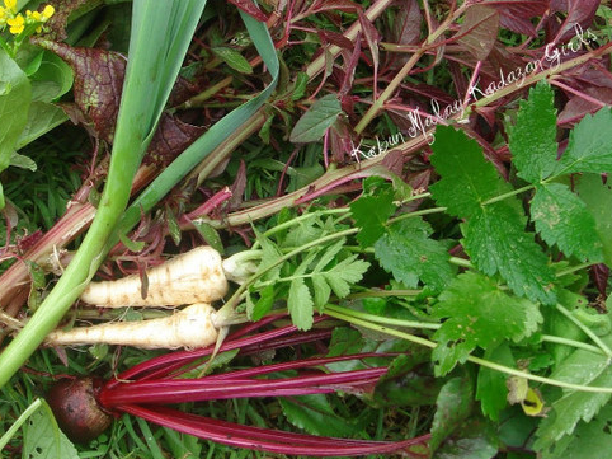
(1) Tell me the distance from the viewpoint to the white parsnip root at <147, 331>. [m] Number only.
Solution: 0.80
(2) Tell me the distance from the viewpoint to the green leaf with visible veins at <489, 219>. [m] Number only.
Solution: 0.72
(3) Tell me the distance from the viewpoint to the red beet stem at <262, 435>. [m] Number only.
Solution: 0.79
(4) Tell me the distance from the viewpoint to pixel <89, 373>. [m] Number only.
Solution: 0.83
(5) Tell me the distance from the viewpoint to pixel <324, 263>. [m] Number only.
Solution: 0.74
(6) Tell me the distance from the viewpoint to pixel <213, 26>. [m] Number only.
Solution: 0.86
